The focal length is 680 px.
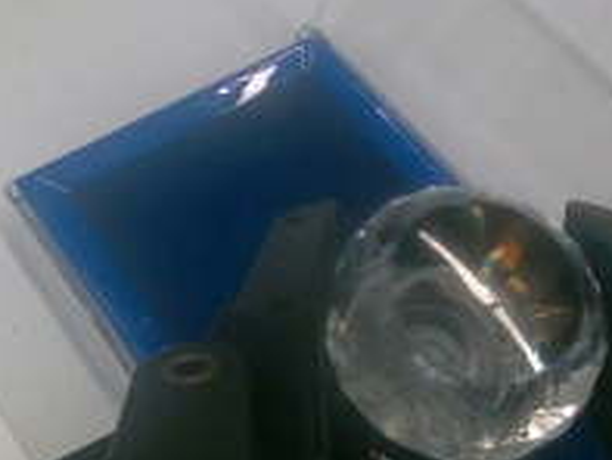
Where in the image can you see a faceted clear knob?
(464, 321)

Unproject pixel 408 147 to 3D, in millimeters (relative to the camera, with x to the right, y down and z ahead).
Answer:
(26, -20, 165)

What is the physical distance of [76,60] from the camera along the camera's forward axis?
0.20 m

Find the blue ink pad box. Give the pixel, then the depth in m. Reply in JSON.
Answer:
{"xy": [206, 197], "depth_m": 0.159}

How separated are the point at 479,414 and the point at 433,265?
0.02 meters

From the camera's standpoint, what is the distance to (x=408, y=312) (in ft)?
0.28

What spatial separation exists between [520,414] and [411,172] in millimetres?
90

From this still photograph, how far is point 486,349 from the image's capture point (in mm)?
83

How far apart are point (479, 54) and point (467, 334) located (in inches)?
5.57

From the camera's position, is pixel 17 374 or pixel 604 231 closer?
pixel 604 231

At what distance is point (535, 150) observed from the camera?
0.611 ft

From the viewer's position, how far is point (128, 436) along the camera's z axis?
6.5 cm

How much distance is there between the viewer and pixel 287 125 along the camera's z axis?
0.558ft

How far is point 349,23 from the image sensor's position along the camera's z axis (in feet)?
0.68

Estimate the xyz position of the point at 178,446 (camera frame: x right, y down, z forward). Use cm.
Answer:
(-1.1, 2.0, 6.3)

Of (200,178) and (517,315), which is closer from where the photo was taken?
(517,315)

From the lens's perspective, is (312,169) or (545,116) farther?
(545,116)

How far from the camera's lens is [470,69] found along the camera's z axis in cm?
20.1
